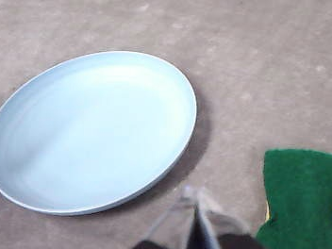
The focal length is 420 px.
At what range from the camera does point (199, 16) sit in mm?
533

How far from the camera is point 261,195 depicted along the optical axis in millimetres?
347

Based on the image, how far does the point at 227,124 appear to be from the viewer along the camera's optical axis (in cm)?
40.5

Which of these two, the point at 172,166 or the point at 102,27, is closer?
the point at 172,166

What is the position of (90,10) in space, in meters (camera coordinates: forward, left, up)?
(0.586, 0.101, 0.155)

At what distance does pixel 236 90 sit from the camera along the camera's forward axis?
1.421ft

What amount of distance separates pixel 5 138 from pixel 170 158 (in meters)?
0.164

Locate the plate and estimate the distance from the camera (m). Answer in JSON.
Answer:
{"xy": [86, 130], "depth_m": 0.426}

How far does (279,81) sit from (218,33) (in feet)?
0.367

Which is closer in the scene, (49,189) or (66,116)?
(49,189)

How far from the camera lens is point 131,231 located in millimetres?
348

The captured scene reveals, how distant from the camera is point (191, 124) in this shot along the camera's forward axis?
38.7 centimetres

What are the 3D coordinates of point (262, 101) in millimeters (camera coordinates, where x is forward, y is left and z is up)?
(417, -96, 23)

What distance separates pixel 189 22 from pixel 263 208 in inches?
10.93

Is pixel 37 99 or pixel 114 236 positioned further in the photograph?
pixel 37 99

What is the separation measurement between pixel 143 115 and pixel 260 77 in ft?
0.420

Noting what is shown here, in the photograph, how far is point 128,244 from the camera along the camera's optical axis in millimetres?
341

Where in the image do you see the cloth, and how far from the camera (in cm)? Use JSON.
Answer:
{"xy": [308, 211], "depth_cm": 29.0}

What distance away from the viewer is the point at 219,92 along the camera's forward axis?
43.6cm
